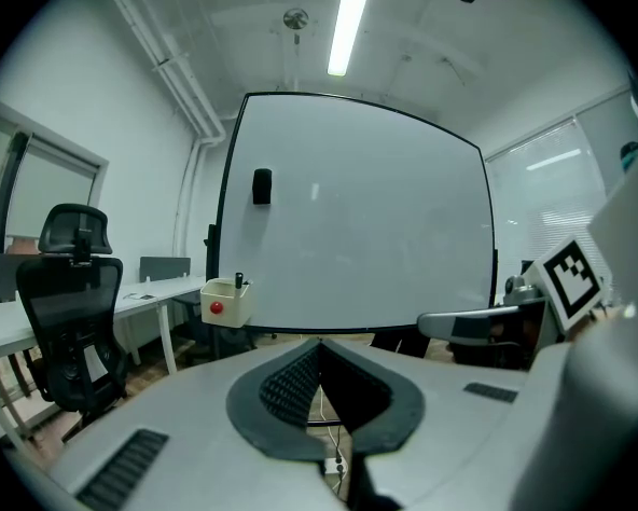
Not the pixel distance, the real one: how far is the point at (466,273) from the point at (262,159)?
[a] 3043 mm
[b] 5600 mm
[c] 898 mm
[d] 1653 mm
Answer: [c]
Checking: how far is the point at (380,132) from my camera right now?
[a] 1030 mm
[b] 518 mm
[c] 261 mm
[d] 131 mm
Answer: [b]
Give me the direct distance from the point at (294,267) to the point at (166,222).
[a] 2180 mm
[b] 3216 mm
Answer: [a]
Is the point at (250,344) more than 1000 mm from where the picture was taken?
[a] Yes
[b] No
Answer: [a]
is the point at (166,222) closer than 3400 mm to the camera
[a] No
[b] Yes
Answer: [b]
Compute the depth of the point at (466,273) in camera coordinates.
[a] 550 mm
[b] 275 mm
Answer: [a]
